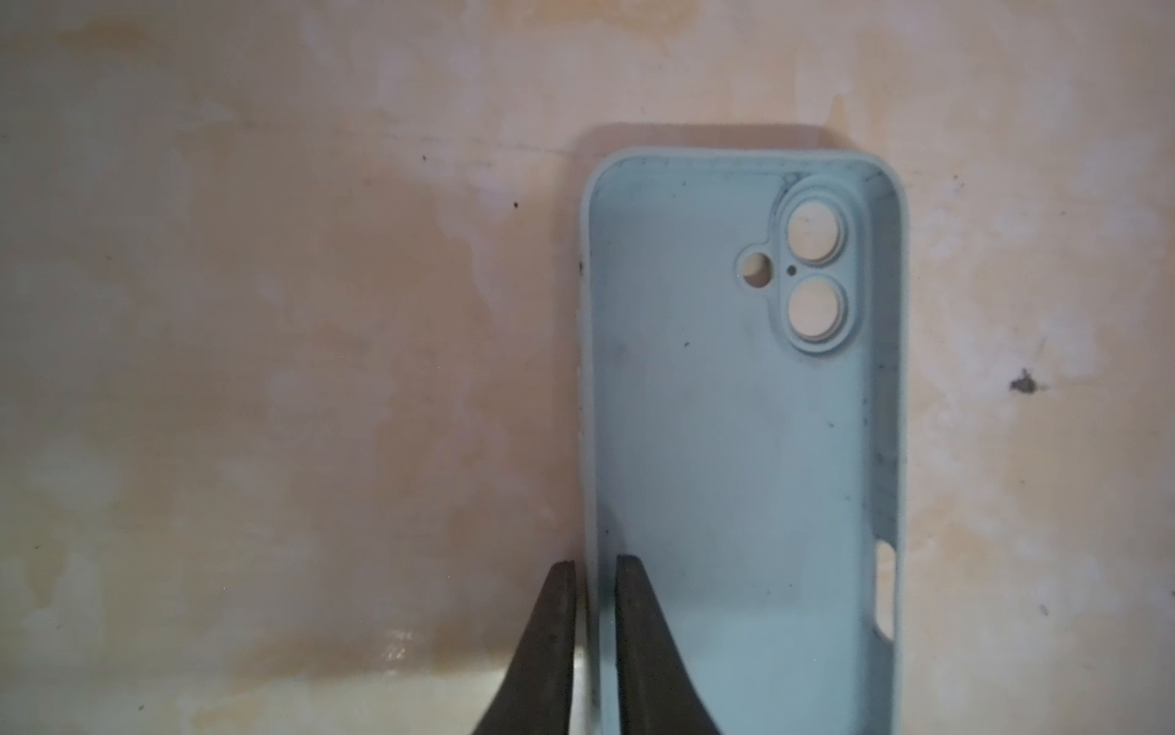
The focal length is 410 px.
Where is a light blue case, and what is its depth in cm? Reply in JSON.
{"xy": [744, 432], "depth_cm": 10.1}
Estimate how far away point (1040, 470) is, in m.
0.113
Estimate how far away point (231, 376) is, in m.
0.088
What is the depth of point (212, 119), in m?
0.085
